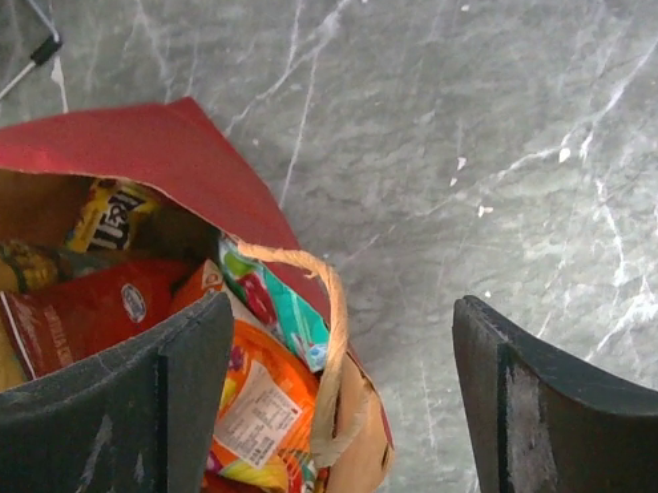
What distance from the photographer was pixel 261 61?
0.415 meters

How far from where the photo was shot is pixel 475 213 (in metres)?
0.406

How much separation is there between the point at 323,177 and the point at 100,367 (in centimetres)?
34.0

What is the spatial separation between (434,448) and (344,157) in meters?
0.258

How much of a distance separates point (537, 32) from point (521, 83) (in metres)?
0.038

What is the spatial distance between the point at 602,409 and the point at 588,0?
39.8cm

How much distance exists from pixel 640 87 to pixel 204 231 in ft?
1.172

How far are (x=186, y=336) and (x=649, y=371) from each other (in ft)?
1.366

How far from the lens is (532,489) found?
80mm

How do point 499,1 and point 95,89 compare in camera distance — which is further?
point 95,89

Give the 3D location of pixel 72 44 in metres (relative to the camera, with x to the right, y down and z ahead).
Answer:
(-0.211, -0.167, 0.439)

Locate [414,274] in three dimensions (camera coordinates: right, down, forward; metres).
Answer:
(0.069, 0.023, 0.422)

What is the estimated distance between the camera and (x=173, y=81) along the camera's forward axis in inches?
16.94

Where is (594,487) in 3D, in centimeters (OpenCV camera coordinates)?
(3.1, 2.9, 6.0)

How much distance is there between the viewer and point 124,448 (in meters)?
0.084

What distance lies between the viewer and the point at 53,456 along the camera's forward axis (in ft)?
0.214

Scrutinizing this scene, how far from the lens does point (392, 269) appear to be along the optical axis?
0.424 meters

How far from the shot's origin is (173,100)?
0.432 meters

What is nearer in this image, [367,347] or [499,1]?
[499,1]

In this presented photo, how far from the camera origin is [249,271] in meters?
0.357

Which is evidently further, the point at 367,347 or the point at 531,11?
the point at 367,347
